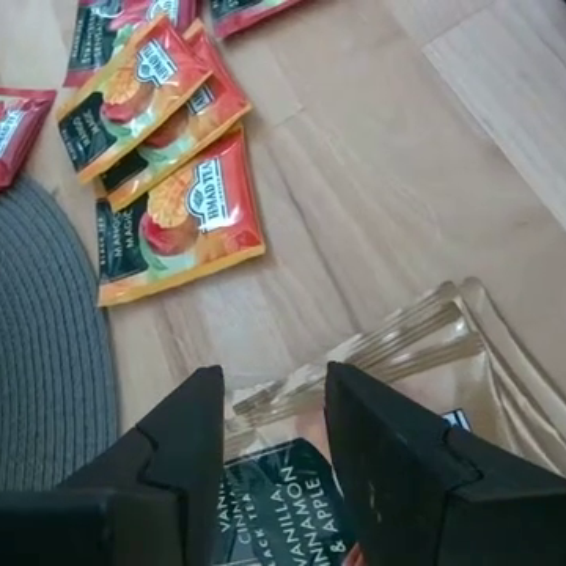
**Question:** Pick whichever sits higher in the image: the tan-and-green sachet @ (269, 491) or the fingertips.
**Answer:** the fingertips

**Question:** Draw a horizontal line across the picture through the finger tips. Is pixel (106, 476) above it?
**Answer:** no

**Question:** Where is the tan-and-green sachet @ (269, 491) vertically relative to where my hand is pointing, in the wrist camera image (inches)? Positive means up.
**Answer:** -2.5

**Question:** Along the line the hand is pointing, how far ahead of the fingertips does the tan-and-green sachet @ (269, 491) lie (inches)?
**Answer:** 1.4

